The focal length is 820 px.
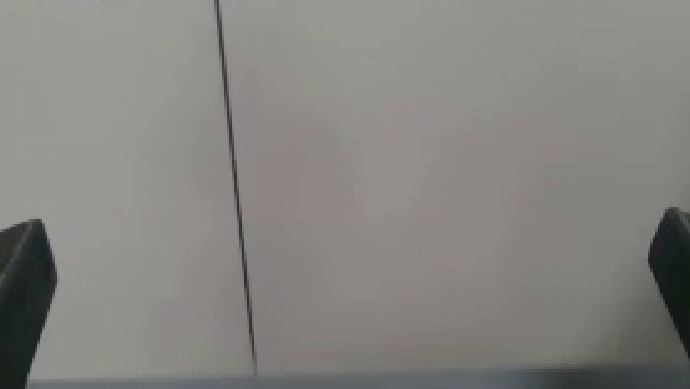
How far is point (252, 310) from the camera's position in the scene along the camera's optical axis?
815 millimetres

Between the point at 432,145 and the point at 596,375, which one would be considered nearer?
the point at 432,145

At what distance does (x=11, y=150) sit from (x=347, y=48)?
0.29 m

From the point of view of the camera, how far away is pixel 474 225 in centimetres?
75.6

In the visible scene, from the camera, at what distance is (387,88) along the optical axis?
2.153 ft

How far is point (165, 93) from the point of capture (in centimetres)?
64.3

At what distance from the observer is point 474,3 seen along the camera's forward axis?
614mm

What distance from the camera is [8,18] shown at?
59.3 cm

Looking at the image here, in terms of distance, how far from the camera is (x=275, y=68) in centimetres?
63.7

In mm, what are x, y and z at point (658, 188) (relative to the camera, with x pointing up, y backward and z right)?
(4, -740, 277)

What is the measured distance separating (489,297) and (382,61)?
0.977 ft

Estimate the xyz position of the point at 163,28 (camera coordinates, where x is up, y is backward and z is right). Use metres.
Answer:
(0.121, -0.609, -0.135)

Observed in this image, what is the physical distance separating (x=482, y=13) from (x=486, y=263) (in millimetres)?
262

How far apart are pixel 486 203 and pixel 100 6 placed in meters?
0.37

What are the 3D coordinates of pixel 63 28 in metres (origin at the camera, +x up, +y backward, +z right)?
(0.121, -0.603, -0.208)

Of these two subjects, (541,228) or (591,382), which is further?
(591,382)

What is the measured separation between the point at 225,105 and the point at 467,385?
1.706 ft

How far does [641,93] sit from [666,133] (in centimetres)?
5.1

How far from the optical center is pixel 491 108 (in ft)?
2.22

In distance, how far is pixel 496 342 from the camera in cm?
86.9

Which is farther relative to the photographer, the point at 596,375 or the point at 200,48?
the point at 596,375
